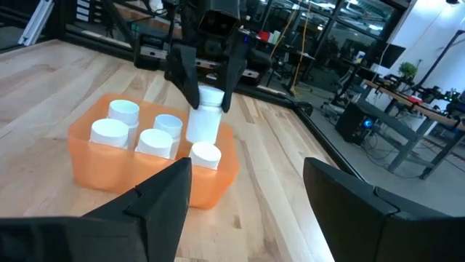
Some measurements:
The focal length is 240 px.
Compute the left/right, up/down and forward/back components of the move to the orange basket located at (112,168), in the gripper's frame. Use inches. left by 5.2 in / down by 2.6 in / forward by 4.7 in
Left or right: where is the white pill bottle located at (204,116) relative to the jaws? left
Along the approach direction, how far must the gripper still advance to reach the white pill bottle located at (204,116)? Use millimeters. 166 mm
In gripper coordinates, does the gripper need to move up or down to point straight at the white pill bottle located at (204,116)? down
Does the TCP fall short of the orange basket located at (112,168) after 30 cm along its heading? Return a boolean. false
